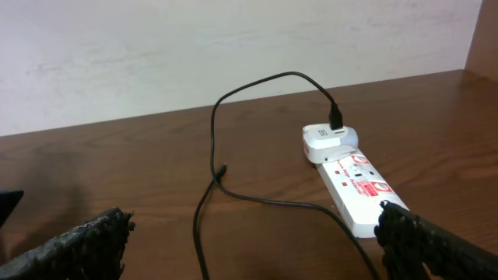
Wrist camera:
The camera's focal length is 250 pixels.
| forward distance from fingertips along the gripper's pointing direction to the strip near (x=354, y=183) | 17.1 centimeters |
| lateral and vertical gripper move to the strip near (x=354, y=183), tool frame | Right by 12.3 centimeters, down by 9.5 centimeters |
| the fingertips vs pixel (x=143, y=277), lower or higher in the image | Higher |
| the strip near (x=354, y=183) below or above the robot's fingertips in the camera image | Above |
